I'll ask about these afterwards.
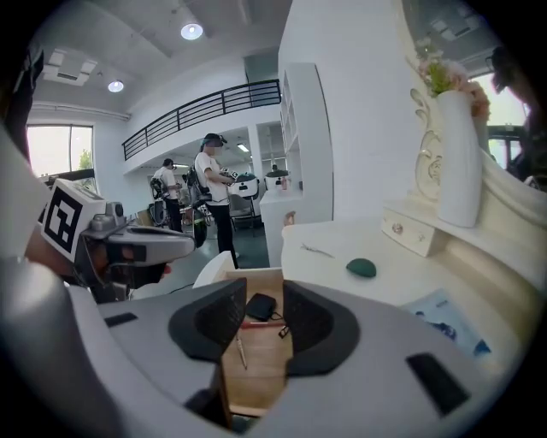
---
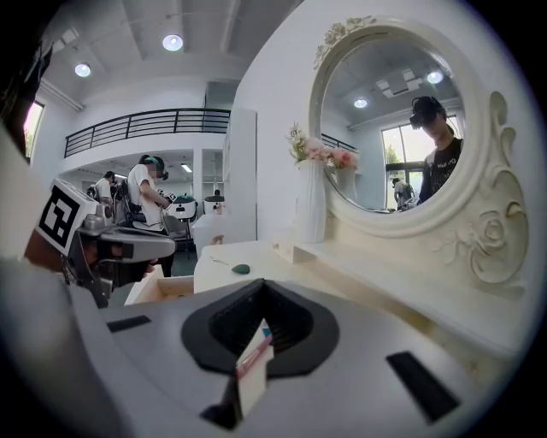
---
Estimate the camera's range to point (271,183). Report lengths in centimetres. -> 87.5cm, roughly.
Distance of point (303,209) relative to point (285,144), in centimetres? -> I'd say 47.8cm.
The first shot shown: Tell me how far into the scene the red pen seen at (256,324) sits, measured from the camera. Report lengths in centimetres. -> About 25.2cm.
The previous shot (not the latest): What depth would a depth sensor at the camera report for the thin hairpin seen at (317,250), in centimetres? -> The depth is 29.4cm.
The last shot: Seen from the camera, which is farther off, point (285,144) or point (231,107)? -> I'd go with point (231,107).
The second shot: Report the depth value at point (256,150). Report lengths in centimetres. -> I'd say 114.1cm.
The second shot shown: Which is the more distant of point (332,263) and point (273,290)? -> Point (332,263).
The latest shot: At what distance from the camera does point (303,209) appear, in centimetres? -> Close to 36.0cm.
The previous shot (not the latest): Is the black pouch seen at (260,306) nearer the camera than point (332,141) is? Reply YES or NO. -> YES
